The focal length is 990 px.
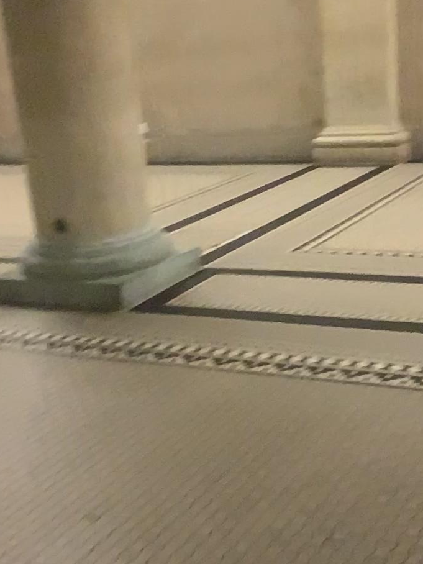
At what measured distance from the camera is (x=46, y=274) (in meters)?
4.45

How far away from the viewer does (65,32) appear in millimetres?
4251

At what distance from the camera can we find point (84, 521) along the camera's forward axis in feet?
8.35

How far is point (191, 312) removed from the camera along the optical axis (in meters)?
4.18

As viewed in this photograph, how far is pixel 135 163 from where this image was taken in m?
4.60

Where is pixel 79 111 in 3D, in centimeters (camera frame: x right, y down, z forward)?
(-58, -75, 442)

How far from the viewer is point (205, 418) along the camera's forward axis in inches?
124

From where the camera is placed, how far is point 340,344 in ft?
12.0

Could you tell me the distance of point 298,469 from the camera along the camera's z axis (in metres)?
2.73

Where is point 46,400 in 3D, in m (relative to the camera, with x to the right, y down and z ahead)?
(-0.56, 0.40, 3.40)

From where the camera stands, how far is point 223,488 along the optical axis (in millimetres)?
2655
